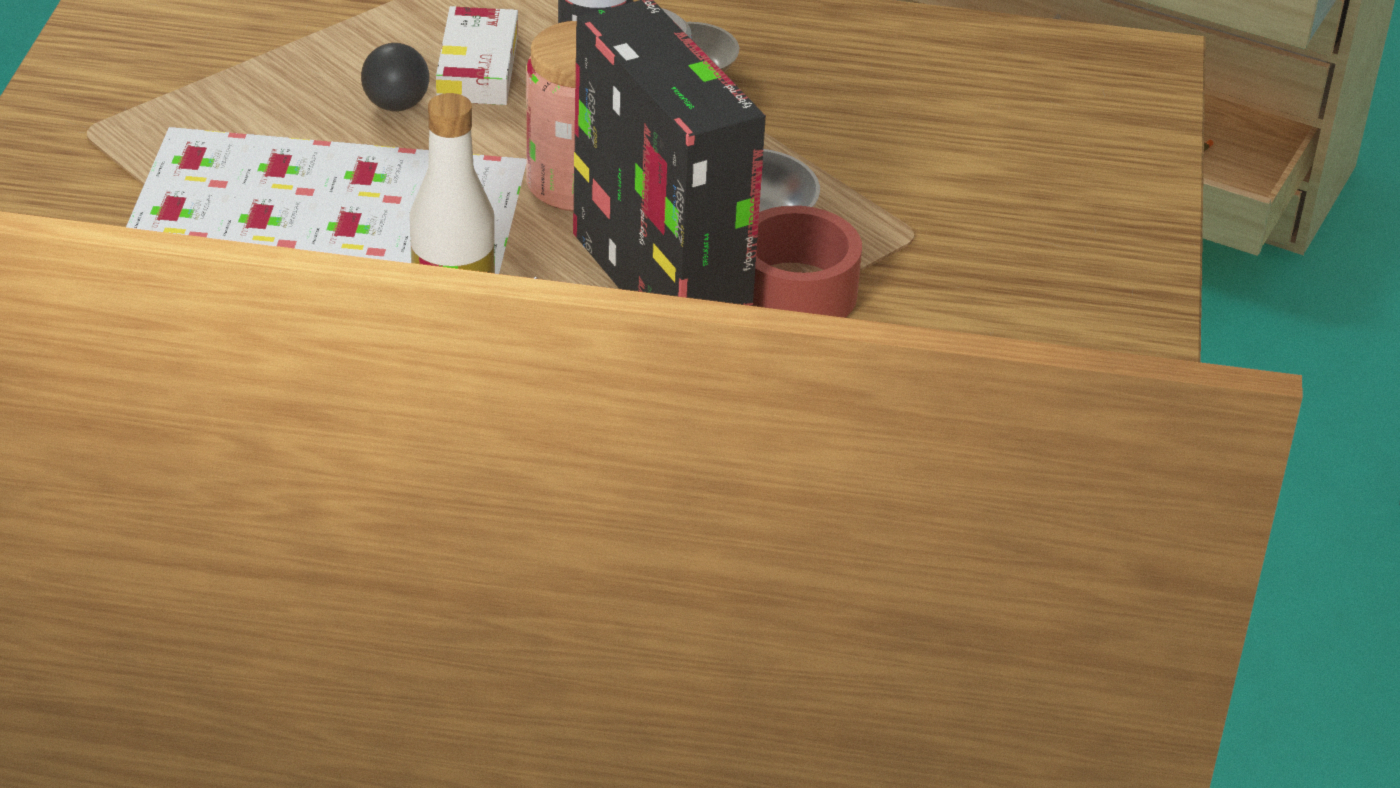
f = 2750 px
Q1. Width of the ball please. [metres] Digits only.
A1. 0.05

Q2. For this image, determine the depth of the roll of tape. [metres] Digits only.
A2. 2.14

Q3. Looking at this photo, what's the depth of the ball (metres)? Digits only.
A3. 2.25

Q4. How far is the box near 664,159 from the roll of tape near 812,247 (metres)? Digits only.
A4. 0.21

